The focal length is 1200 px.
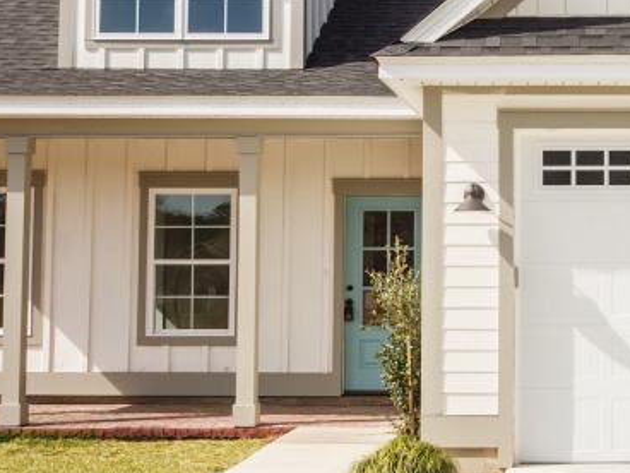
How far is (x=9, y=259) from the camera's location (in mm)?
12373

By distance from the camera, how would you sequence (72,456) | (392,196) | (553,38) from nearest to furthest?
(553,38), (72,456), (392,196)

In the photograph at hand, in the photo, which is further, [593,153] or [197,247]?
[197,247]

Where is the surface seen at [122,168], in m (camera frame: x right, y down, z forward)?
(-2.06, -0.77, 14.28)

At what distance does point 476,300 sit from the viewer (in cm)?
905

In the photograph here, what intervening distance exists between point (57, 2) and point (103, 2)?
1.44m

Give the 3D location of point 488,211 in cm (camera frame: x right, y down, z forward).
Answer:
(129, -18, 900)

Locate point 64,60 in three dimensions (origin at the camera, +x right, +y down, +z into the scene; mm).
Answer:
(-2573, -1886, 13685)

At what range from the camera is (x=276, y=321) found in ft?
45.5

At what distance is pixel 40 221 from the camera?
14.4 m

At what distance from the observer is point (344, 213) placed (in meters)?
13.7

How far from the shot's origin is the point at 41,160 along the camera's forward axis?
14.4 meters

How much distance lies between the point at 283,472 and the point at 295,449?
103cm

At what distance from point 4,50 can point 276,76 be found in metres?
3.14

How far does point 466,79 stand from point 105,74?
544cm

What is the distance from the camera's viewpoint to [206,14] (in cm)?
1348

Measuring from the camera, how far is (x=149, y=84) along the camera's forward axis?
12.4 meters

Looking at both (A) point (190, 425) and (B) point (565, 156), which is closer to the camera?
(B) point (565, 156)

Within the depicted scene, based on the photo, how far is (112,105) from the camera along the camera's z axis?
11947 millimetres

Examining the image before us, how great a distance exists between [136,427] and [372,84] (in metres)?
3.90

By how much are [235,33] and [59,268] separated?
3327mm

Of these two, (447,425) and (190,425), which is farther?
(190,425)

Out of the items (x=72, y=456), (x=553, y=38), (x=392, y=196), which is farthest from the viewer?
(x=392, y=196)
